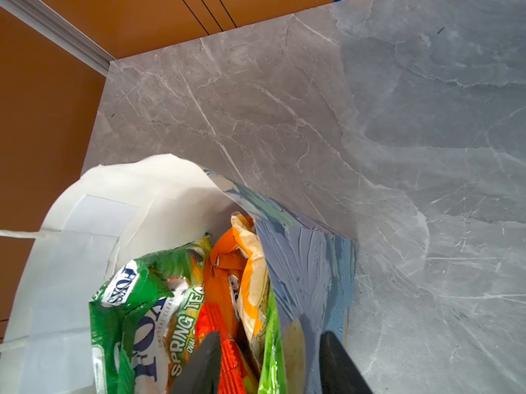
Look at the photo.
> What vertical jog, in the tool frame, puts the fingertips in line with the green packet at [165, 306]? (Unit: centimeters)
4.8 cm down
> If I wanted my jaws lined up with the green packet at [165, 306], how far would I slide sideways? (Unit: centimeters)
7.1 cm to the left
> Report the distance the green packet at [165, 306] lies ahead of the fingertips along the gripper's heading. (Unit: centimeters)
6.1 cm
